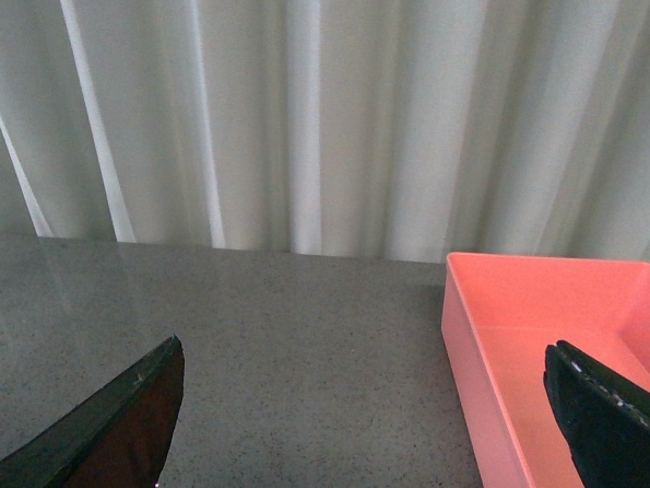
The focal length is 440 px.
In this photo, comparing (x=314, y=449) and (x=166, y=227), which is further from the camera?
(x=166, y=227)

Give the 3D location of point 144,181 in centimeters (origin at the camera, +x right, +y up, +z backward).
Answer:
(-28.7, 10.0, -69.0)

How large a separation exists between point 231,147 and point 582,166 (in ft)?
1.661

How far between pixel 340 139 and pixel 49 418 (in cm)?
47.8

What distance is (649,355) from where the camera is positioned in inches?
19.52

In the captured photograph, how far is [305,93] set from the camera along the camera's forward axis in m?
0.586

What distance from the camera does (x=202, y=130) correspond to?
0.621 m

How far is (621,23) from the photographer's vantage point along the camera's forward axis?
51.4 cm

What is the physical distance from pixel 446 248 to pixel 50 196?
0.652m

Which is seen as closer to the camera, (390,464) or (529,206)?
(390,464)

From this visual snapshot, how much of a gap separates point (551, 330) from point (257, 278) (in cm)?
40.8

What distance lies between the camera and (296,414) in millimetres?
435

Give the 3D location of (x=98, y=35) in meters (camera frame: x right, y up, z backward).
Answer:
(-0.295, 0.272, -0.565)

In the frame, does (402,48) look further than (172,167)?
No

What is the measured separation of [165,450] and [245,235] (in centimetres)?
64.4

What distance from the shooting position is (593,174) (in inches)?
25.27

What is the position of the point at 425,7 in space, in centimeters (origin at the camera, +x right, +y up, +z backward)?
(12.3, 29.0, -53.6)

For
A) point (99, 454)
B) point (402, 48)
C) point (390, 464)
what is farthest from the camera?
point (402, 48)

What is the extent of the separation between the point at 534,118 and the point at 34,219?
0.801m

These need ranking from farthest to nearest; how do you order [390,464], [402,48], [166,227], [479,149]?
1. [166,227]
2. [479,149]
3. [402,48]
4. [390,464]

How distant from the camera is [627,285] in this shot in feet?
1.724

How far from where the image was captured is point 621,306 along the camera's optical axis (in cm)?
54.0

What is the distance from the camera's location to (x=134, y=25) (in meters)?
0.582
